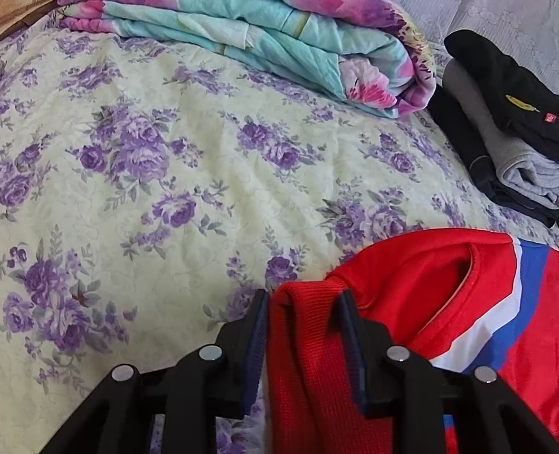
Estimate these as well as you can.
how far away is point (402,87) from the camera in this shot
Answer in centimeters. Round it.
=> Roughly 24 cm from the viewpoint.
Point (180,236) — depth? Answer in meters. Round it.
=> Approximately 0.13 m.
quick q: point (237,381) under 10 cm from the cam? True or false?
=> true
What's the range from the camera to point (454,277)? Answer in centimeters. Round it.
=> Somewhere near 15 cm.
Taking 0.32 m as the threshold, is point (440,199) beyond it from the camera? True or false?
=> false
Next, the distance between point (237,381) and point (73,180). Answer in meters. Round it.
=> Somewhere around 0.13 m.
